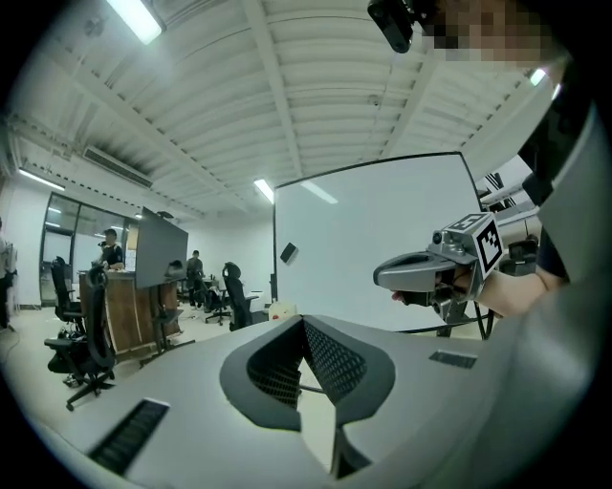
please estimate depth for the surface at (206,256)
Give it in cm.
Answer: 407.0 centimeters
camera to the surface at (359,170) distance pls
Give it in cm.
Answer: 73.5 centimeters
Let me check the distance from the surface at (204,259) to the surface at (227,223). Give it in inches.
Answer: 54.0 inches
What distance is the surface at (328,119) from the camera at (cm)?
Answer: 155.1 centimeters
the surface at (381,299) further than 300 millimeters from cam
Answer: Yep
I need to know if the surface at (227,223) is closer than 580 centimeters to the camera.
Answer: Yep
